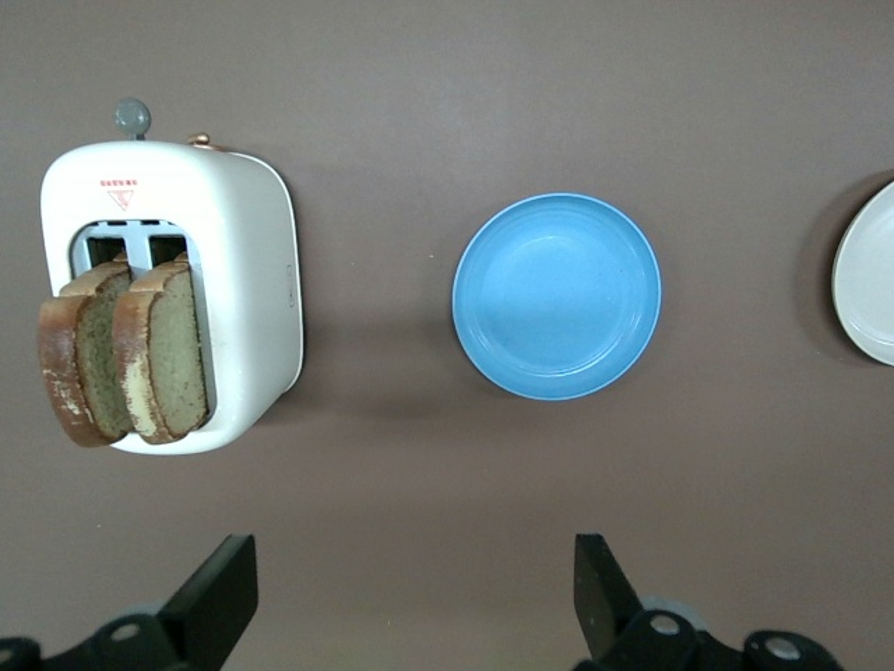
Q: Can you measure the blue plate located at (556, 287) to the slice located at (76, 318)? Answer in a sentence.
A: Measured in 3D, the distance from the blue plate located at (556, 287) to the slice located at (76, 318) is 38.8 centimeters.
Q: 30 centimeters wide hole, the blue plate located at (556, 287) pass or not
Write 1 for yes and 0 for no.
A: 1
